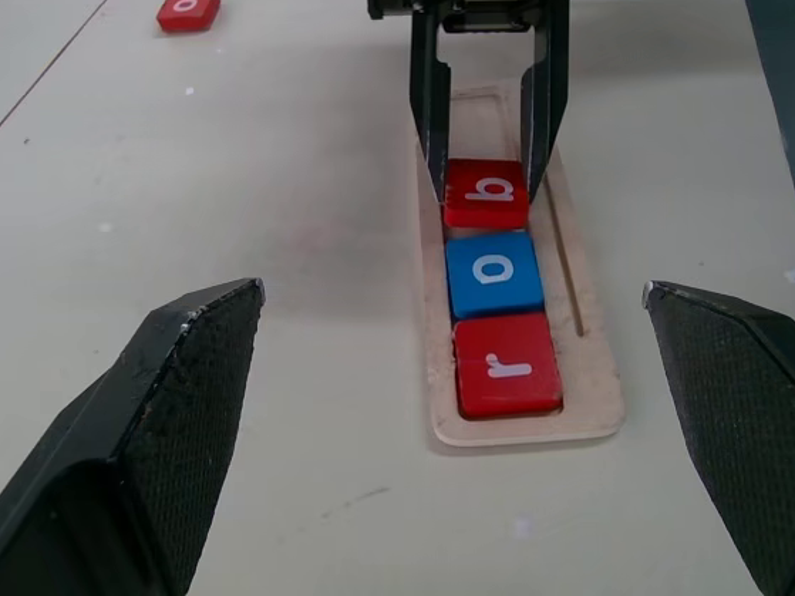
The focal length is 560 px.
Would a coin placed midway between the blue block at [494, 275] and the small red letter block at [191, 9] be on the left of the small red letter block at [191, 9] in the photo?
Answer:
no
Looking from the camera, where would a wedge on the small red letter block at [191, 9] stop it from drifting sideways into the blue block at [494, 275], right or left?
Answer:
right
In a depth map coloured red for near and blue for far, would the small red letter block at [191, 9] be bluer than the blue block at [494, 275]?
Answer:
yes
